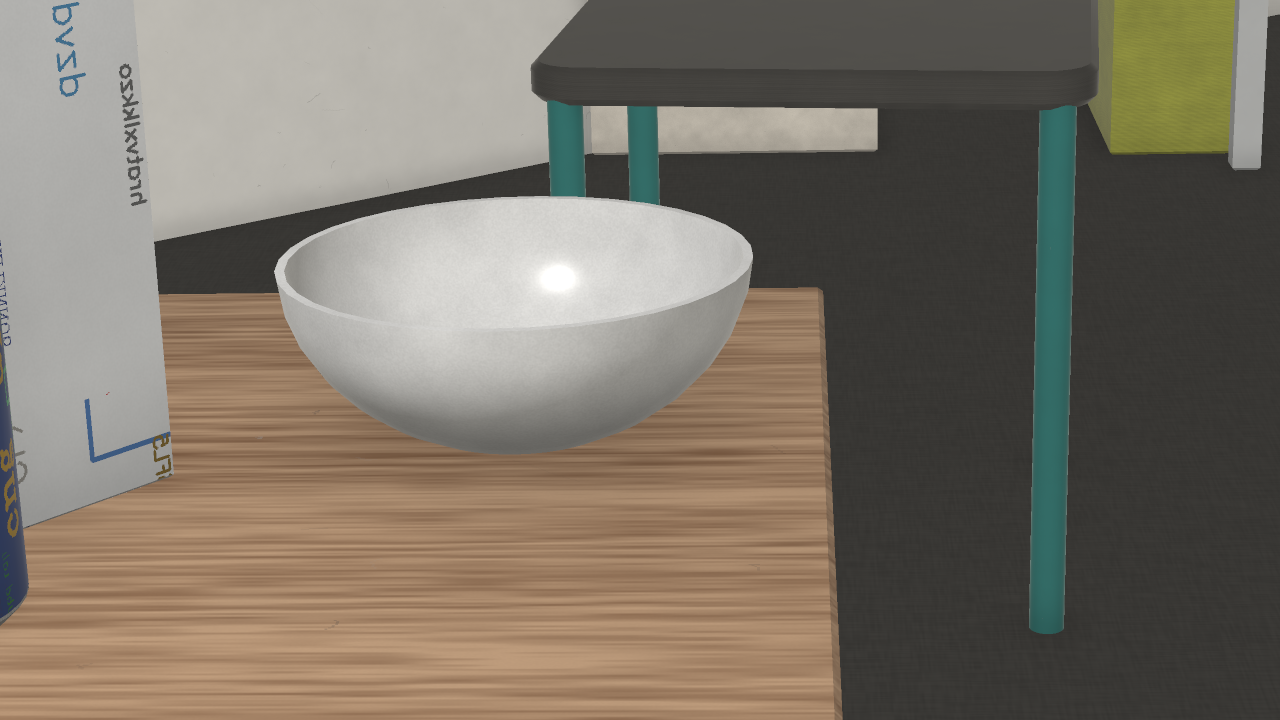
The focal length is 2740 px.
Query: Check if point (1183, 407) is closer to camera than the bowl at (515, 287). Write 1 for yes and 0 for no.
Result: 0
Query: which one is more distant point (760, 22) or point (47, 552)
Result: Measured from the camera, the farther of point (760, 22) and point (47, 552) is point (760, 22).
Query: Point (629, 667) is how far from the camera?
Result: The camera is separated from point (629, 667) by 2.2 feet.
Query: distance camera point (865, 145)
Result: Point (865, 145) sits 12.1 feet from the camera.
